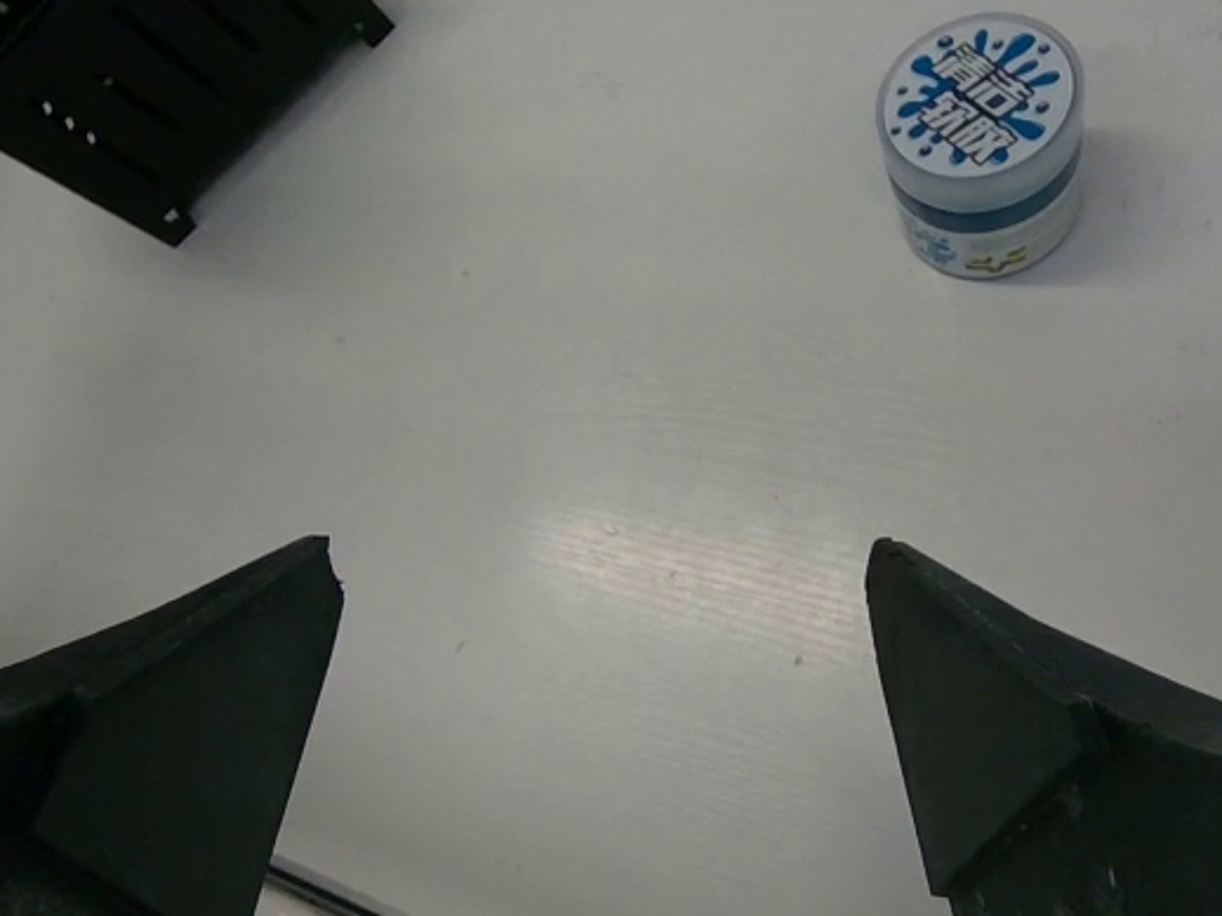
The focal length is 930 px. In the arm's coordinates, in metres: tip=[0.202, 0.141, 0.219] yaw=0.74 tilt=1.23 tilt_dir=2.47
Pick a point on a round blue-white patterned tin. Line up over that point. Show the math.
Round blue-white patterned tin: at (983, 97)
Spot straight below the gripper: (866, 664)
Offset right in the picture ≈ 0.065 m
Offset up in the picture ≈ 0.169 m
Picture right, in the arm's axes = (cos(yaw), sin(yaw)) = (cos(0.74), sin(0.74)) = (0.738, 0.674)
Picture up, in the arm's axes = (-sin(yaw), cos(yaw)) = (-0.674, 0.738)
Move = offset right · picture right + offset up · picture up = 0.065 · (0.738, 0.674) + 0.169 · (-0.674, 0.738) = (-0.066, 0.169) m
New position = tip + move = (0.202, 0.141) + (-0.066, 0.169) = (0.136, 0.310) m
Length of the move = √((-0.066)² + 0.169²) = 0.181 m
Lined up already (within 0.02 m)? 0.181 ≥ 0.02, so no
